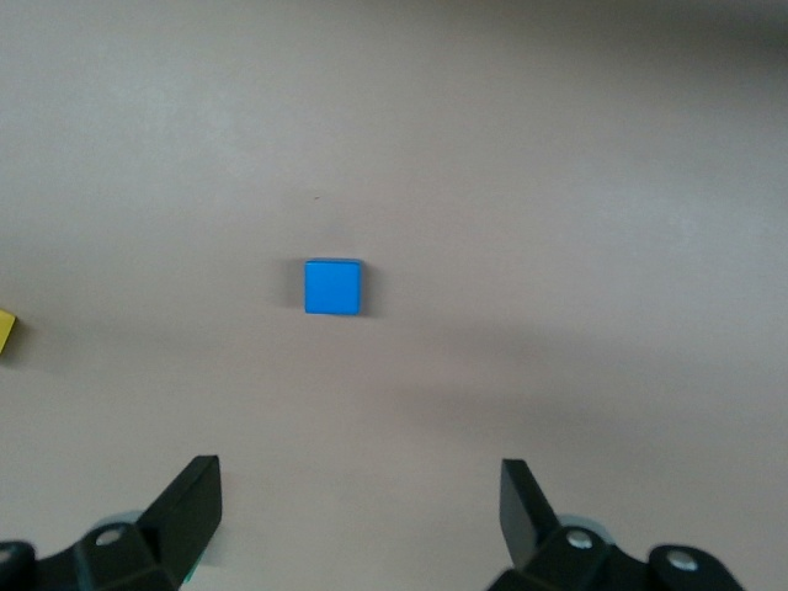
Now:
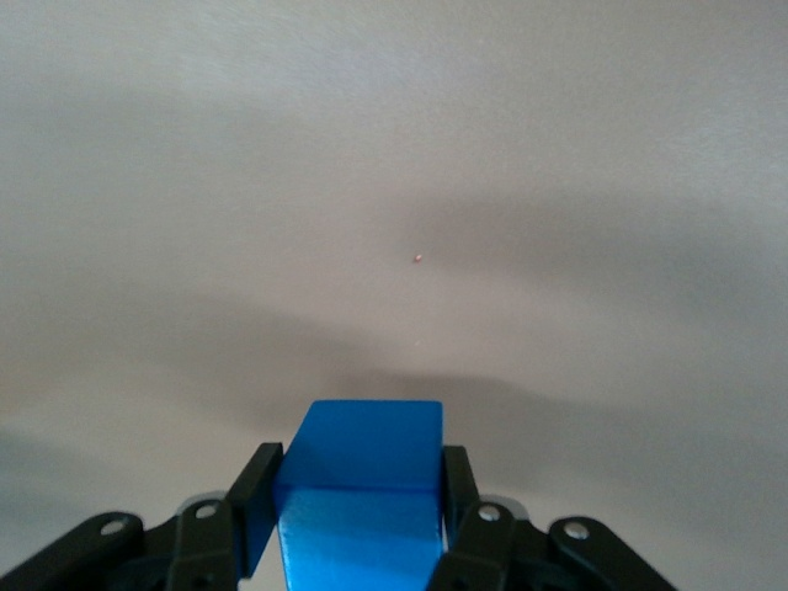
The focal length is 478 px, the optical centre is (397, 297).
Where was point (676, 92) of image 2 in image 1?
[412, 129]
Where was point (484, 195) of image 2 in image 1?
[343, 169]
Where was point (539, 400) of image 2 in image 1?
[375, 264]
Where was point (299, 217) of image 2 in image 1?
[262, 181]
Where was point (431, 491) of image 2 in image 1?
moved
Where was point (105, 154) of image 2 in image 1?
[168, 153]
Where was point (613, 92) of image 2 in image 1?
[389, 128]
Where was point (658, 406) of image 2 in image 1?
[426, 263]
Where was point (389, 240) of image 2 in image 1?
[303, 190]
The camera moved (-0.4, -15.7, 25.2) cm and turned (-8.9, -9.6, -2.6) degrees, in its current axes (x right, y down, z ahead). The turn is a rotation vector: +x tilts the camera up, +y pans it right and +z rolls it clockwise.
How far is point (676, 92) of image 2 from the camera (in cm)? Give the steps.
In image 1: (412, 129)
Lens distortion: small
Without the rotation = (412, 129) rotated by (8.9, 9.6, 2.6) degrees = (508, 38)
Disparity in x = 508 - 676 = -168 px
Pixels from centre = 508 - 397 = 111 px
Depth = (focal length · move right - pixels from centre · move ahead) / disparity = (478 · (-0.4) - 111 · 25.2) / (-168) = (-191.2 - 2797.2) / (-168) = -2988.4 / (-168) = 17.8 cm
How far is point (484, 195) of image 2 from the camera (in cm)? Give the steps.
In image 1: (343, 169)
Lens distortion: small
Without the rotation = (343, 169) rotated by (8.9, 9.6, 2.6) degrees = (431, 85)
Disparity in y = 85 - 195 = -110 px
Pixels from centre = 85 - 297 = -212 px
Depth = (focal length · move down - pixels from centre · move ahead) / disparity = (478 · (-15.7) - (-212) · 25.2) / (-110) = (-7504.6 - (-5342.4)) / (-110) = -2162.2 / (-110) = 19.7 cm
